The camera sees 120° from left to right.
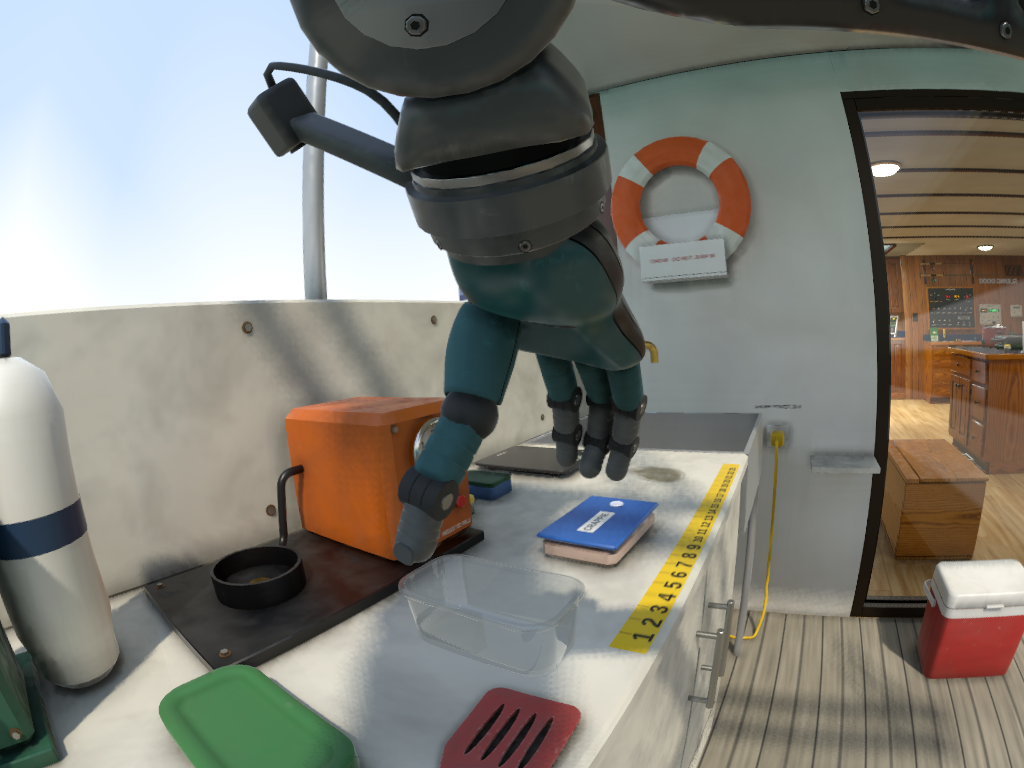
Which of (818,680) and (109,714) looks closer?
(109,714)

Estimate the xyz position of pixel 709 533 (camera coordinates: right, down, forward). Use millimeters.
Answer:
(262, 198, 591)

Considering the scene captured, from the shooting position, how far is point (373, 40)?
9.0 centimetres

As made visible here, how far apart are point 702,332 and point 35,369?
1841mm

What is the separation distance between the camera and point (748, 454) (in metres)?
0.96

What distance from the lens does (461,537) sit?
24.64 inches

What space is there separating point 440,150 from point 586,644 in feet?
1.34

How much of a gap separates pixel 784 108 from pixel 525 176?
190.5 centimetres

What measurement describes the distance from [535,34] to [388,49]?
0.03 metres

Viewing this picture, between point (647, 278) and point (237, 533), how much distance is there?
5.089 ft

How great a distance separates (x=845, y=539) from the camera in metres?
1.48

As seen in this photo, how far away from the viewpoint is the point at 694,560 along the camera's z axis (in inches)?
20.59

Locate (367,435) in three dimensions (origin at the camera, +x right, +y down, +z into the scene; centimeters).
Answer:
(-16.1, 5.8, 52.8)

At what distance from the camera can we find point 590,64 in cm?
158.3

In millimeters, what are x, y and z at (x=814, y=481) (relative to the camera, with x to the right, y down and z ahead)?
(1117, 360, 1543)

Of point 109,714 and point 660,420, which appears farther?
point 660,420

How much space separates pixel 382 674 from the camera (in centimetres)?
35.6

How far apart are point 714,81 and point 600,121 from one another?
0.51 metres

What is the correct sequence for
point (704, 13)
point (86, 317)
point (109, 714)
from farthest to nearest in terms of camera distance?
point (86, 317) → point (109, 714) → point (704, 13)

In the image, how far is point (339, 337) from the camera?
76.9cm

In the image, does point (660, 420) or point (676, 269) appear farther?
point (676, 269)

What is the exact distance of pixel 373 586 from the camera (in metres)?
0.49

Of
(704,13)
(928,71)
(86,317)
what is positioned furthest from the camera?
(928,71)
